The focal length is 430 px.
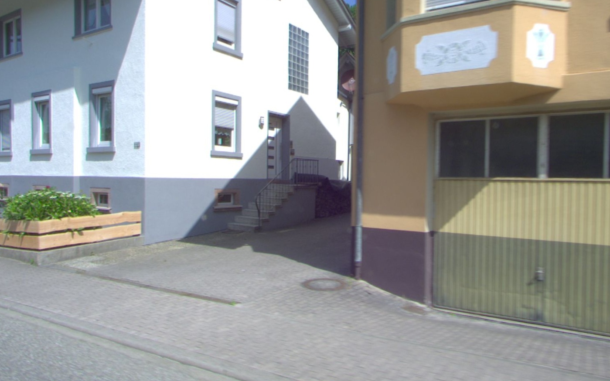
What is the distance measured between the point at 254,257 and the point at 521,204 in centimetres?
537

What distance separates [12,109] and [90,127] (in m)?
4.60

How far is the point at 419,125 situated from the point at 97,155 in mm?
9266

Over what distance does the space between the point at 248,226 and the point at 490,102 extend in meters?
8.20

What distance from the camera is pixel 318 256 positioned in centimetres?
907

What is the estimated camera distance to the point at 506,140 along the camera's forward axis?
6.01m

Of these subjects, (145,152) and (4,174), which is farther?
(4,174)

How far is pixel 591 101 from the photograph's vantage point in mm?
5148

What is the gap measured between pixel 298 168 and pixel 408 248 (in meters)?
9.51

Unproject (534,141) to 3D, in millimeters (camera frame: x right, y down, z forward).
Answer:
(3193, -656, 5738)

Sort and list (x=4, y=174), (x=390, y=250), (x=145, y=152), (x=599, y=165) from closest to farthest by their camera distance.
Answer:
1. (x=599, y=165)
2. (x=390, y=250)
3. (x=145, y=152)
4. (x=4, y=174)

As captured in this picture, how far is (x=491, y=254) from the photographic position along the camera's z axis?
20.0 ft

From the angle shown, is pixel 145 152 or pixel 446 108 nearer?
pixel 446 108

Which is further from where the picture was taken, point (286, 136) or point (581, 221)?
point (286, 136)

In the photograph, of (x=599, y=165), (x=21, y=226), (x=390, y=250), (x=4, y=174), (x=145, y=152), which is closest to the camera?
(x=599, y=165)

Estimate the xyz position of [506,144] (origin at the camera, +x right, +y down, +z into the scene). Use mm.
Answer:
(2895, -638, 5957)

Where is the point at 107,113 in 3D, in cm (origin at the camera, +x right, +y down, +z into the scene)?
(-537, -204, 1214)

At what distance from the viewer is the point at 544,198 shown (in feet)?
18.7

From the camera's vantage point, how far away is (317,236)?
11.5m

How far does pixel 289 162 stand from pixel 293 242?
16.4 ft

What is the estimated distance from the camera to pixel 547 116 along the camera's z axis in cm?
564

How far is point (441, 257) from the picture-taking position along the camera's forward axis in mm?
6496

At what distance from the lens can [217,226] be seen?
41.5ft
